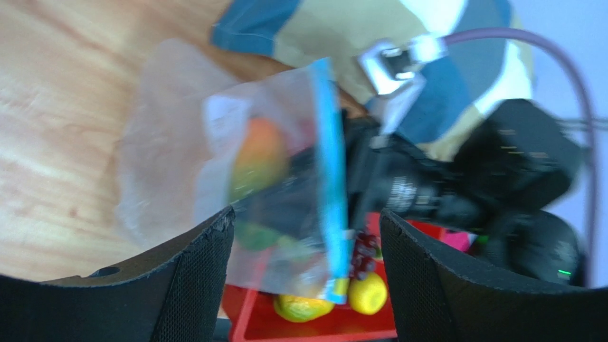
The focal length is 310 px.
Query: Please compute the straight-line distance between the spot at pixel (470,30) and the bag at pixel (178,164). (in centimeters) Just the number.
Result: 42.8
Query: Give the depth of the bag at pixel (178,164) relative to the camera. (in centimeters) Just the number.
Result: 36.5
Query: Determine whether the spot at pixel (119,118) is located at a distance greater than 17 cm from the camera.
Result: yes
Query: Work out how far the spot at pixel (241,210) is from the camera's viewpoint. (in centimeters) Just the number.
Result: 22.8
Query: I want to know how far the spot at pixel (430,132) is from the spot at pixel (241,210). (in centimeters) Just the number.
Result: 41.8
